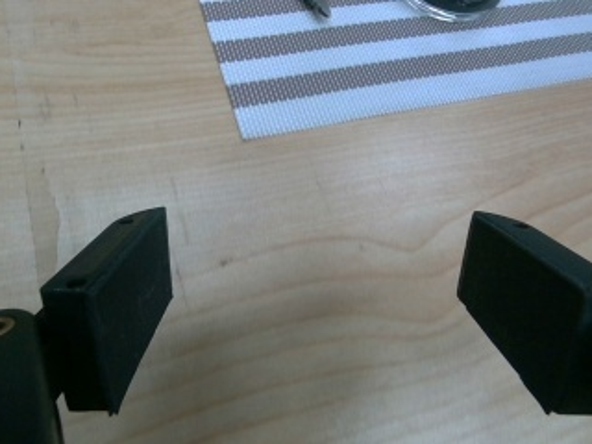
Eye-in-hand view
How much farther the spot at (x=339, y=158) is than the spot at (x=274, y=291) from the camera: 2.2 centimeters.
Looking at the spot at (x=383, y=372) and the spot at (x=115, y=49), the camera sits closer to the spot at (x=383, y=372).
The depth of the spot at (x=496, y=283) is 8.6 centimeters.
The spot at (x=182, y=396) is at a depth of 11.7 centimeters.
